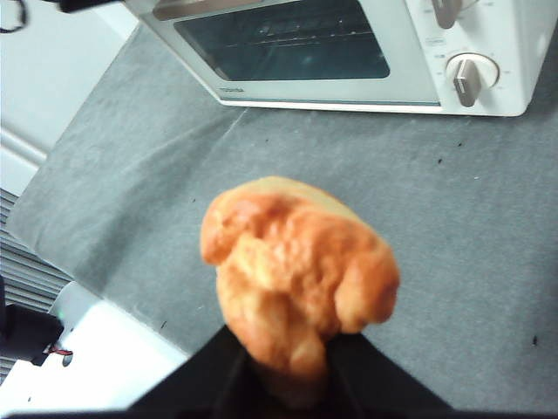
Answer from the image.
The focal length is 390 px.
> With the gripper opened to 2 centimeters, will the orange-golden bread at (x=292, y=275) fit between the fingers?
No.
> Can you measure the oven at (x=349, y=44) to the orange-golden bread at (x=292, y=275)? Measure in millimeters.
About 301 millimeters apart.
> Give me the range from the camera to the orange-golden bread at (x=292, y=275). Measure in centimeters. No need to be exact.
I'd say 8 centimeters.
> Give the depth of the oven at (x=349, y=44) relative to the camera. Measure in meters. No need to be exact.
0.34 meters.
